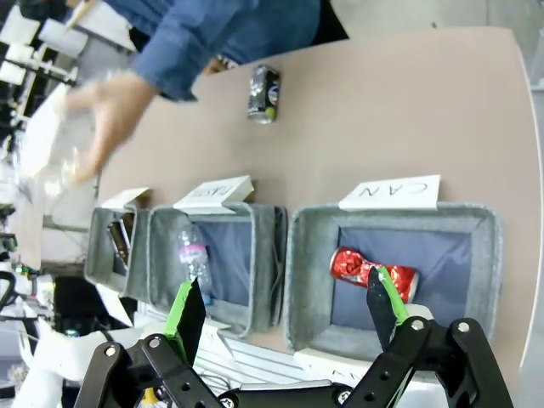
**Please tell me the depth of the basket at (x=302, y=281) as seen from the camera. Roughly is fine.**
~46 cm

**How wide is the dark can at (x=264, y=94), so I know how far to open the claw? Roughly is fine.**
~6 cm

